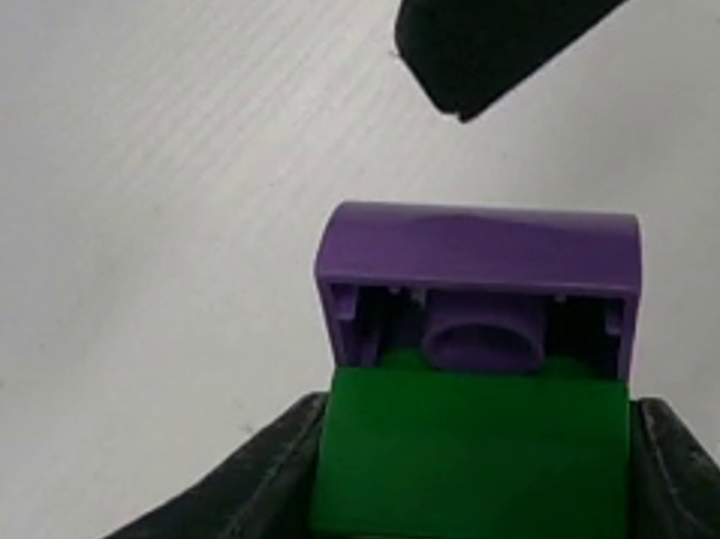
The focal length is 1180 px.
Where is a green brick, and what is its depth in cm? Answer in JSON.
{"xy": [471, 495], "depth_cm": 11.5}
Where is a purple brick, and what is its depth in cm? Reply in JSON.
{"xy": [471, 287], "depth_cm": 11.1}
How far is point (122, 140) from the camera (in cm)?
29.9
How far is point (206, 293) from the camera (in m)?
0.301
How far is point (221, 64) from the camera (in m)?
0.312
